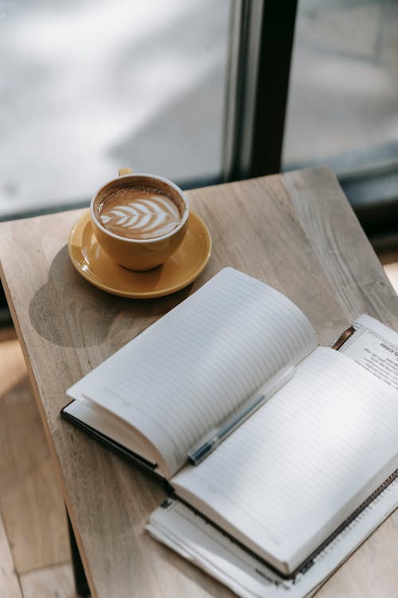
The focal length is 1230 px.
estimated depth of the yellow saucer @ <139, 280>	126.6 cm
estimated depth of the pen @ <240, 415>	111.4 cm
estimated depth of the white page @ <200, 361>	113.1 cm
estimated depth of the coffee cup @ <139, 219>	124.7 cm
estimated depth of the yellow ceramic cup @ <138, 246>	121.3 cm
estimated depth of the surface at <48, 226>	132.7 cm
